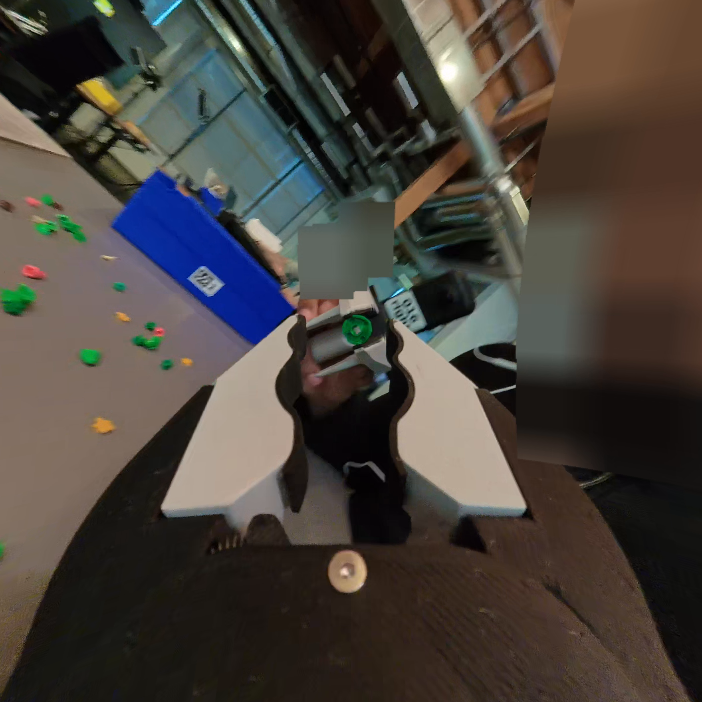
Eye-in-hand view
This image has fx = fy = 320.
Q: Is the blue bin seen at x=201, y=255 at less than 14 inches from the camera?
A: no
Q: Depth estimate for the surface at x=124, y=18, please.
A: 166.4 inches
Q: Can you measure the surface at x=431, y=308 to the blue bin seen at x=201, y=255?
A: 14.6 inches
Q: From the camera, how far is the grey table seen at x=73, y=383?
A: 7.1 inches
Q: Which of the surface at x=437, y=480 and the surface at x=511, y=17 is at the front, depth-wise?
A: the surface at x=437, y=480
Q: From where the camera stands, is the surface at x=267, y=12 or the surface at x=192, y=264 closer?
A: the surface at x=192, y=264
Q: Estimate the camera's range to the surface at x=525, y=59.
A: 101.4 inches
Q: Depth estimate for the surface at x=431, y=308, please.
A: 12.0 inches
